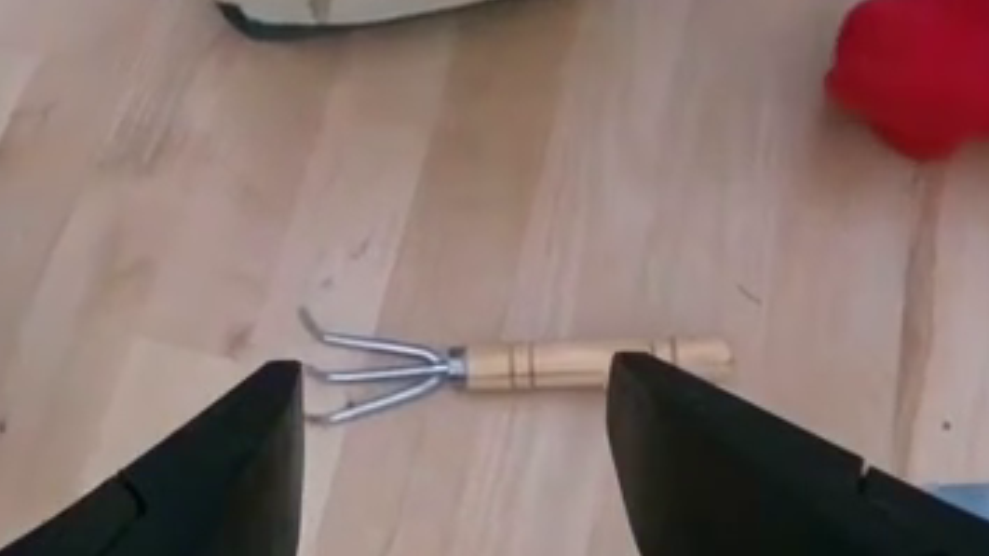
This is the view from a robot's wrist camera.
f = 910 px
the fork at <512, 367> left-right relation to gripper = right
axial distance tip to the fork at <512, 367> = 19.7 centimetres
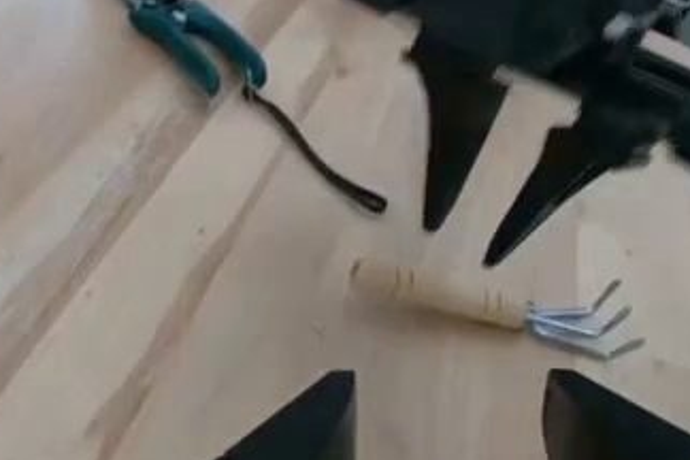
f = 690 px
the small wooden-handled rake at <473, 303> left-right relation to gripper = right
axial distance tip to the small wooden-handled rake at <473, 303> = 23.0 centimetres
